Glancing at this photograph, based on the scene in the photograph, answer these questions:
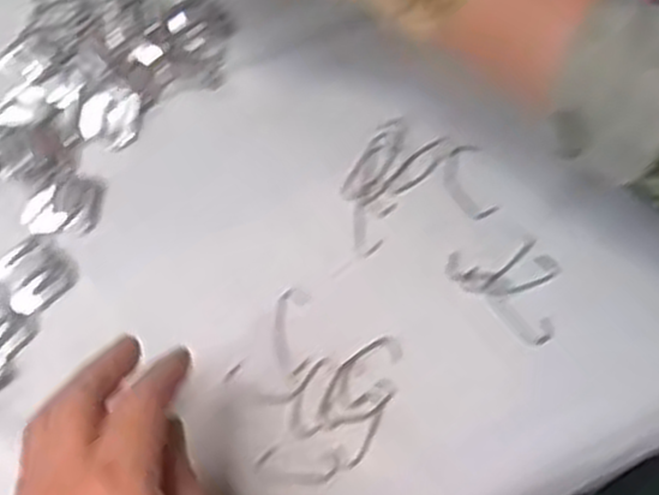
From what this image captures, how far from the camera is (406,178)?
48.7cm

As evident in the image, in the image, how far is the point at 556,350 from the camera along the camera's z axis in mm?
456

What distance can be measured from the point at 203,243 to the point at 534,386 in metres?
0.17

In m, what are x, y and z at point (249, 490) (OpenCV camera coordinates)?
(-0.035, 0.105, 0.416)

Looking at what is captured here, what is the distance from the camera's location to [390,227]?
47.5 cm

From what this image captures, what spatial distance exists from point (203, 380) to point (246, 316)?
0.04 m

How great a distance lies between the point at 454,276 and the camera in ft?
1.53

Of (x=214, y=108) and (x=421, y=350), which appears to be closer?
(x=421, y=350)

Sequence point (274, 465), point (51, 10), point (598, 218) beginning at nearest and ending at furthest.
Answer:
1. point (274, 465)
2. point (598, 218)
3. point (51, 10)

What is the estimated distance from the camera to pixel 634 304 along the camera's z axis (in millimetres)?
462

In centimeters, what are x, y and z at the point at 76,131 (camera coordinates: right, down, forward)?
(-13.5, -6.1, 49.1)

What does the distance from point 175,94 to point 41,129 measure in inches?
2.92

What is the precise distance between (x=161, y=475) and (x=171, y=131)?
0.23m

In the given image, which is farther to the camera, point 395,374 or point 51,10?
point 51,10

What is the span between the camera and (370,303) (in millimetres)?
458

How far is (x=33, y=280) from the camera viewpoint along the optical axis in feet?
1.49

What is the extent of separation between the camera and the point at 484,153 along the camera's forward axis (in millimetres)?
494

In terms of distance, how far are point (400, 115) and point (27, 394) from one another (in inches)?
9.21

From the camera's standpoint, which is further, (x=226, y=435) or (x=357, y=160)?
(x=357, y=160)

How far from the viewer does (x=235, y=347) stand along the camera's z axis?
1.453 ft

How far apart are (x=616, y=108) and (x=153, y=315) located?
0.23 m

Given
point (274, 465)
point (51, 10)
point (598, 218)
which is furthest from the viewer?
point (51, 10)

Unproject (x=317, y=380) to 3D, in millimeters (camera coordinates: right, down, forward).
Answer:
(-6, 60, 439)
